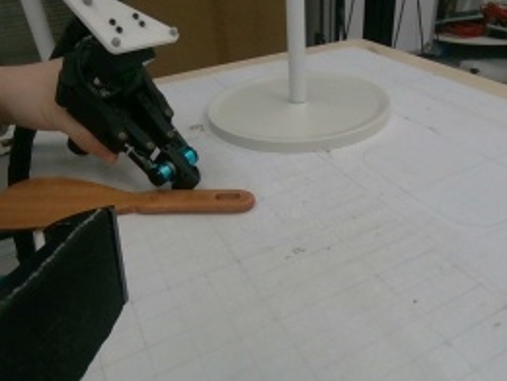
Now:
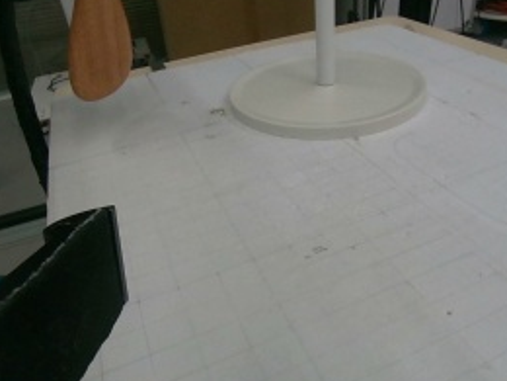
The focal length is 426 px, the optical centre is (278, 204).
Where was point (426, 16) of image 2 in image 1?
[388, 39]
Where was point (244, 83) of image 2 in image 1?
[221, 100]
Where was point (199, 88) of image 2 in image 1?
[177, 106]
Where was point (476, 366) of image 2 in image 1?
[439, 344]
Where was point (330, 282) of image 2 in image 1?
[309, 278]
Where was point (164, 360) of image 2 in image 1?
[160, 352]
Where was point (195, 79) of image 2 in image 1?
[173, 97]
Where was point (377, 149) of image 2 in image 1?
[347, 160]
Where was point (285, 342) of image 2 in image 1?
[271, 332]
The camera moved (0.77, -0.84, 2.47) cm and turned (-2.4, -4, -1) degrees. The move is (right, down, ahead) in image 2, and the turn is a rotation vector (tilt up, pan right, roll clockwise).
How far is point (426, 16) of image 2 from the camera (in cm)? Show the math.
In image 1: (388, 39)
Lens distortion: small
Without the rotation = (388, 39) rotated by (2.4, 4, 1) degrees = (426, 17)
Shift in y = 17 − 16 = 1 px, too small to triangulate
Depth ≈ 143.0 cm
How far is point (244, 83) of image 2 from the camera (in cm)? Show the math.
In image 1: (221, 100)
Lens distortion: small
Without the rotation = (221, 100) rotated by (2.4, 4, 1) degrees = (253, 81)
Shift in x = 253 − 244 = 9 px, too small to triangulate
Depth ≈ 48.1 cm
